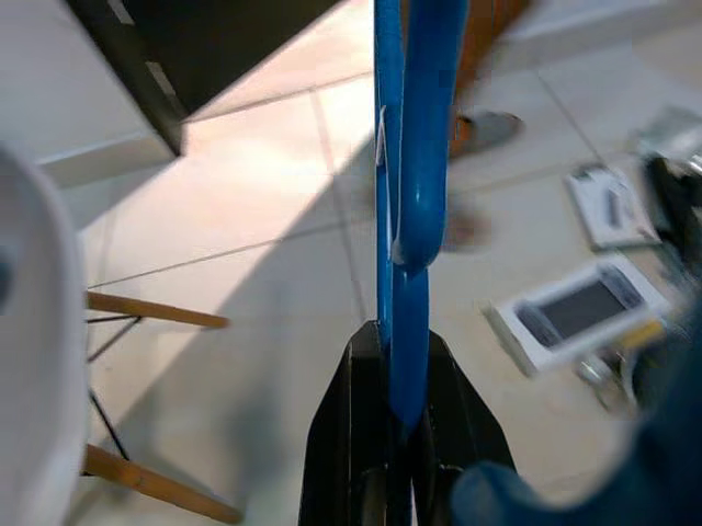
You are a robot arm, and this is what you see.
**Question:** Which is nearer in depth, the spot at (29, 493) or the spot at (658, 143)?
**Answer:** the spot at (29, 493)

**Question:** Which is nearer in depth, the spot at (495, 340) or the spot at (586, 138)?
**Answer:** the spot at (495, 340)

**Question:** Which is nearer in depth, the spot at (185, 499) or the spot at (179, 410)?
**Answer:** the spot at (185, 499)

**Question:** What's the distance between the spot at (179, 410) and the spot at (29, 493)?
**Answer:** 45.7 cm

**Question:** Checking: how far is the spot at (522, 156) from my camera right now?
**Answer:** 92.2 cm

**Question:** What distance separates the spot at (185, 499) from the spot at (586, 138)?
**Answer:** 98.4 cm

